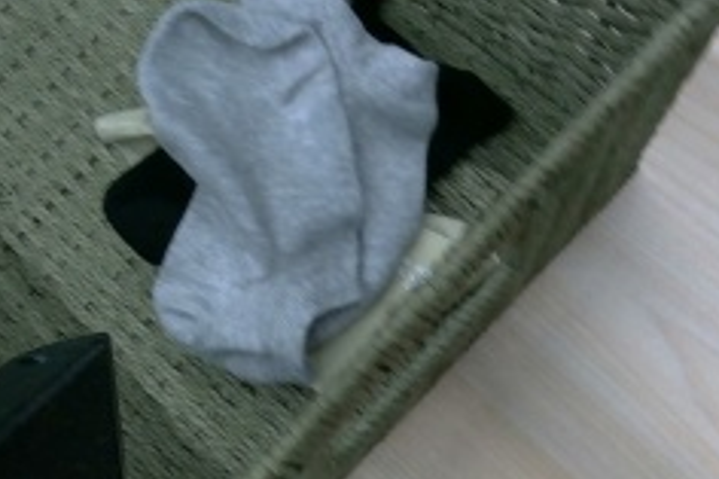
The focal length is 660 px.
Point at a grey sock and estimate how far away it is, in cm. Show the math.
Location: (281, 157)
Edges: (181, 166), (425, 166)
Span in the image = 425 - 181 = 244 px
Physical span ≈ 8.9 cm
Distance from the camera = focal length · physical span / span in the image = 660 · 8.9 / 244 = 24.1 cm
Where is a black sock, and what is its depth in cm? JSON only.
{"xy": [150, 202], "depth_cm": 23.9}
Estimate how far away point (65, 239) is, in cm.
30.1
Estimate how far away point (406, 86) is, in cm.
23.8
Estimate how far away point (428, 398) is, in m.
0.268
